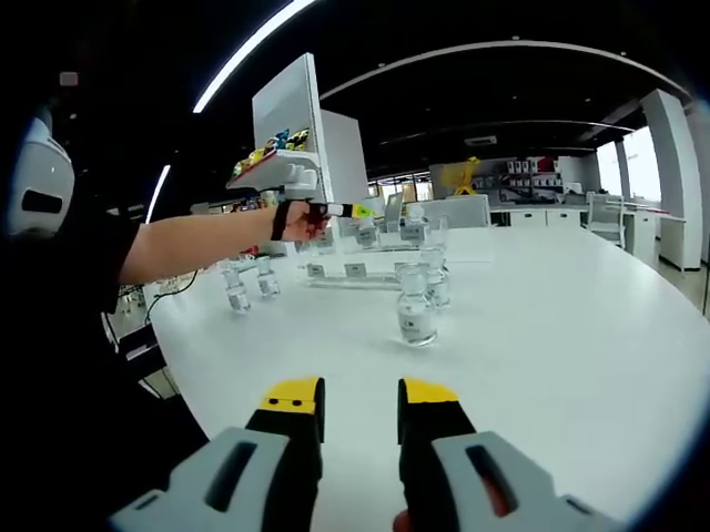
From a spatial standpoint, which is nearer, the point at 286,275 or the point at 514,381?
the point at 514,381

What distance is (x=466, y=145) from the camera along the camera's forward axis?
515.0 cm

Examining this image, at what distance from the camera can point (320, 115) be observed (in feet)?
3.97

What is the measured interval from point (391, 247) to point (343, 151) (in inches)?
129.14

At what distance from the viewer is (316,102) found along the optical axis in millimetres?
1176

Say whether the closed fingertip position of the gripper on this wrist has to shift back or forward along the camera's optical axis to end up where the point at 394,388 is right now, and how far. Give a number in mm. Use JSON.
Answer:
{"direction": "forward", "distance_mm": 67}

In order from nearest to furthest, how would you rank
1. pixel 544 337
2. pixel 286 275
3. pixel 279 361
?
pixel 544 337 < pixel 279 361 < pixel 286 275

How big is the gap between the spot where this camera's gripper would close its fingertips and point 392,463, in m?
0.08

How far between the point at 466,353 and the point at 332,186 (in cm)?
314.0

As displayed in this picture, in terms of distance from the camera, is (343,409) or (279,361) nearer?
(343,409)

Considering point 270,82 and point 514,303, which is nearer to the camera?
point 514,303

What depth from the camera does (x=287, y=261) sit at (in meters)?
0.94

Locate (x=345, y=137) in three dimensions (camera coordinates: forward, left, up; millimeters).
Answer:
(3291, 297, 2037)

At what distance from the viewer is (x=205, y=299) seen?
570mm

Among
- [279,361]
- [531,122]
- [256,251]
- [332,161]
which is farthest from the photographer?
[531,122]

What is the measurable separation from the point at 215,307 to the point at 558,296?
71.0 centimetres

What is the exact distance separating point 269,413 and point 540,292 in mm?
402

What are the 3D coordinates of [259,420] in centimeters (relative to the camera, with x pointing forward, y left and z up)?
(6.5, 3.8, -5.6)

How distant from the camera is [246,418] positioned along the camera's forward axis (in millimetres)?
165

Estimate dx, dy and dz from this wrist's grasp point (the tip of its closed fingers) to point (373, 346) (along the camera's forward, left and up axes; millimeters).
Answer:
(143, 0, -41)

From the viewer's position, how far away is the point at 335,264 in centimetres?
51.4

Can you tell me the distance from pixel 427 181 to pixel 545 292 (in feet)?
18.60

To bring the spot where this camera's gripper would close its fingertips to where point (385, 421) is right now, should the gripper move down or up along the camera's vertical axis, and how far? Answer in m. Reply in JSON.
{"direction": "down", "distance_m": 0.070}

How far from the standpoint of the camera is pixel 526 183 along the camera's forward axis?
4.53 metres

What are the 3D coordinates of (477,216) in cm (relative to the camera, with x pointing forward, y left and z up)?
(109.4, -58.8, 25.9)

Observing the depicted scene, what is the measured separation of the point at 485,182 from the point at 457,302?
6.11 metres

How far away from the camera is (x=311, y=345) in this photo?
0.29m
